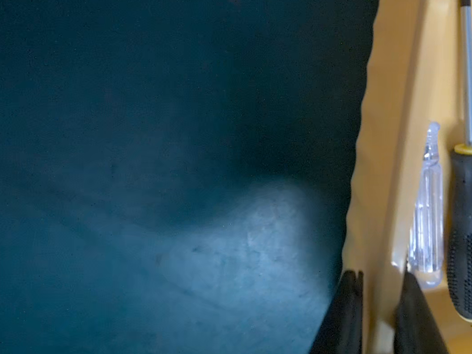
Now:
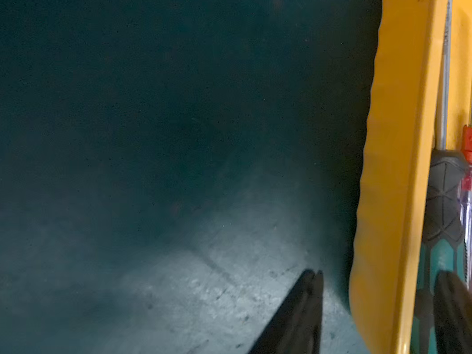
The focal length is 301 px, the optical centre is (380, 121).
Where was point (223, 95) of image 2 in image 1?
[187, 132]
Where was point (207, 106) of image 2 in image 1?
[171, 149]
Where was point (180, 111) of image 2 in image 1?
[140, 160]
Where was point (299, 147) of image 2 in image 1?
[293, 173]
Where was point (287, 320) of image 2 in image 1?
on the gripper
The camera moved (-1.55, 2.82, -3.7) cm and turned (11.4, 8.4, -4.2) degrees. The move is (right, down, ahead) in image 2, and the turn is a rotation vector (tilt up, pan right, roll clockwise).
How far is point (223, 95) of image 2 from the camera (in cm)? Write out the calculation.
In image 1: (187, 132)
Lens distortion: small
Without the rotation = (187, 132) rotated by (-11.4, -8.4, 4.2) degrees = (109, 180)
Shift in x = 109 - 223 = -114 px
Pixels from centre = 109 - 380 = -271 px
Depth = (focal length * move right - pixels from centre * move ahead) / shift = (301 * (-1.55) - (-271) * (-3.7)) / (-114) = (-466.55 - 1002.7) / (-114) = -1469.25 / (-114) = 12.9 cm
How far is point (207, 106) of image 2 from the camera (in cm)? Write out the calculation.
In image 1: (171, 149)
Lens distortion: small
Without the rotation = (171, 149) rotated by (-11.4, -8.4, 4.2) degrees = (83, 199)
Shift in x = 83 - 207 = -124 px
Pixels from centre = 83 - 380 = -297 px
Depth = (focal length * move right - pixels from centre * move ahead) / shift = (301 * (-1.55) - (-297) * (-3.7)) / (-124) = (-466.55 - 1098.9) / (-124) = -1565.45 / (-124) = 12.6 cm
